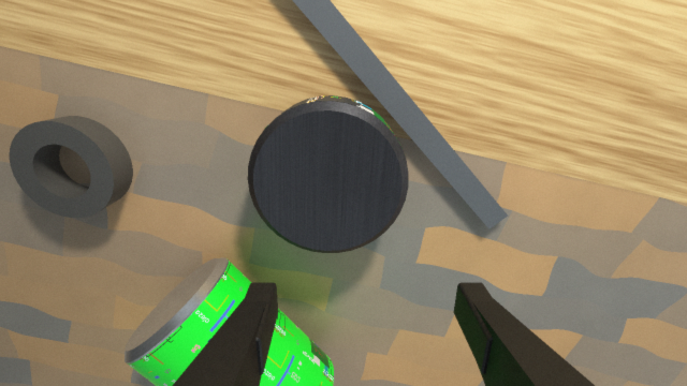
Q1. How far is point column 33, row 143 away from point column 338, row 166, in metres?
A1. 0.17 meters

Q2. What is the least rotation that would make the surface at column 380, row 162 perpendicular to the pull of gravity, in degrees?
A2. 0 degrees

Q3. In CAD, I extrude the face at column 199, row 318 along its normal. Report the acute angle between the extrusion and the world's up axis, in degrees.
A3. 45 degrees

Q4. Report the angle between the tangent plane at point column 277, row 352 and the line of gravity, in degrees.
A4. 23 degrees

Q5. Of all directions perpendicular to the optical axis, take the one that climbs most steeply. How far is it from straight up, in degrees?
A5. 69 degrees

